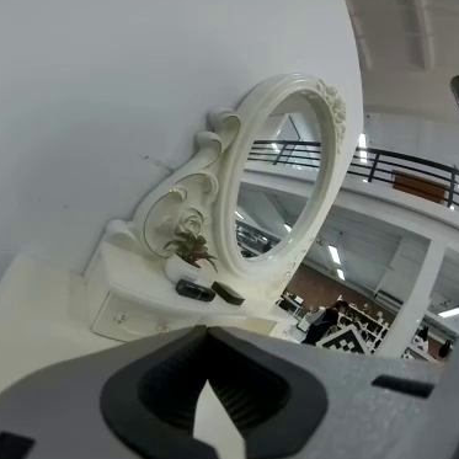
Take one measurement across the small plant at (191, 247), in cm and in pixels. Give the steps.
Actual size ≈ 7.7 cm
Endpoints: (174, 239), (213, 258)
Size in pixels = √((213 - 174)² + (258 - 239)²) = 43 px
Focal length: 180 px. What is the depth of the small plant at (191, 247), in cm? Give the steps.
Depth = focal length × actual size / size in pixels = 180 × 7.7 / 43 = 32.2 cm
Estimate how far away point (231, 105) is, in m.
0.350
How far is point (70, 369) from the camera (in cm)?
5.3
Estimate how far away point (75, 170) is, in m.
0.245
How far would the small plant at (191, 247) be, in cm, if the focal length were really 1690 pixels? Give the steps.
Depth = focal length × actual size / size in pixels = 1690 × 7.7 / 43 = 302.6 cm
